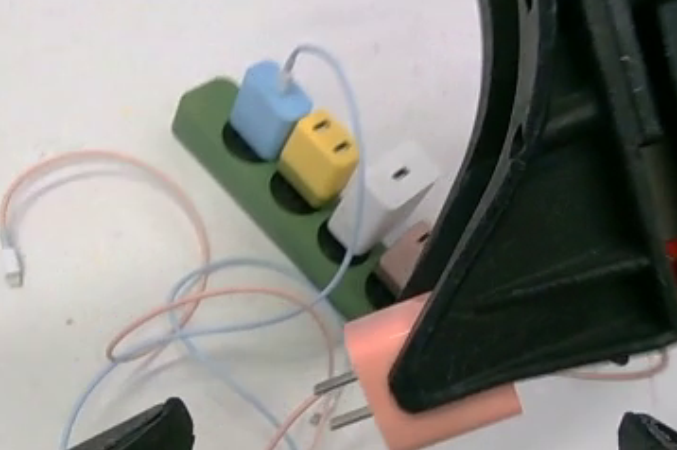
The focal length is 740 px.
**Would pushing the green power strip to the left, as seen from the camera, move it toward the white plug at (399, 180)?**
No

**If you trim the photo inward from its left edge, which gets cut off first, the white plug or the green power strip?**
The green power strip

